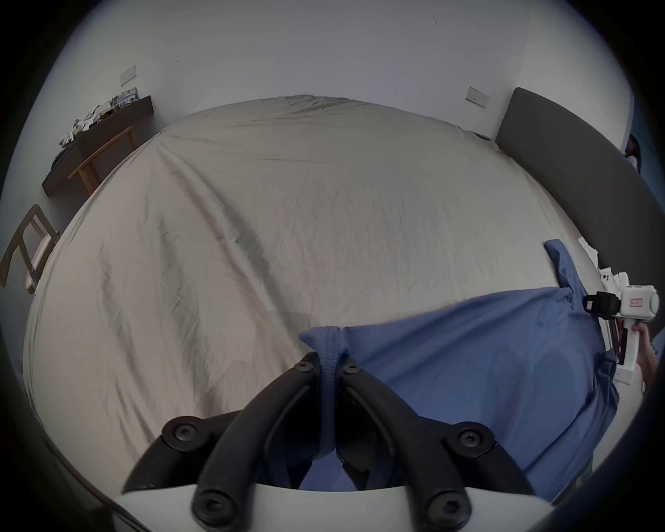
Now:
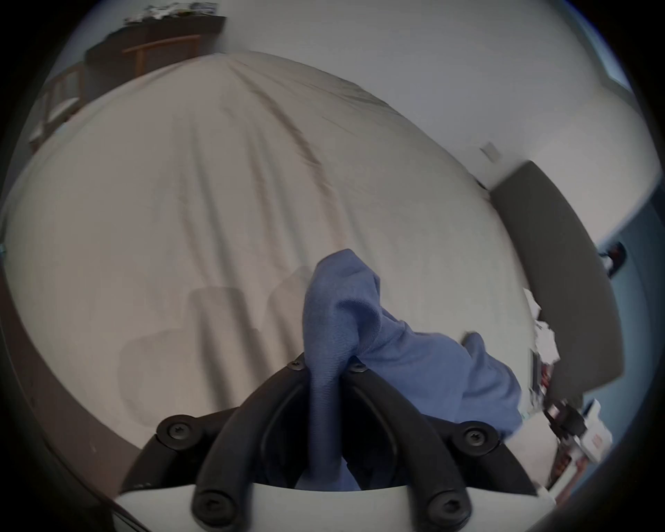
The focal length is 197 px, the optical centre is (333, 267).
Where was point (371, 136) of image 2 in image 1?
[335, 149]
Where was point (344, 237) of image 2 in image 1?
hidden
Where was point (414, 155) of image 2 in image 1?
[403, 144]
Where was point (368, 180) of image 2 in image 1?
[344, 240]
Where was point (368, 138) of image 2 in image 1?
[332, 155]
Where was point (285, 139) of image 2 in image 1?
[199, 241]
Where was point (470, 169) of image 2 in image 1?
[466, 126]
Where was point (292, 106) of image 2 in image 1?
[217, 168]
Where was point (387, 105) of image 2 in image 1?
[347, 100]
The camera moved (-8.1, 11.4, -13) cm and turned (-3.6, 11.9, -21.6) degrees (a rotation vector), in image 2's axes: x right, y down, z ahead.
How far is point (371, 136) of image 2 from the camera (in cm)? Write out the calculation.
In image 1: (335, 149)
Lens distortion: too large to triangulate
Depth ≈ 46.4 cm
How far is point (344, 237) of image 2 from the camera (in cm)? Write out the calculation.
In image 1: hidden, so can't triangulate
Depth ≈ 24.0 cm
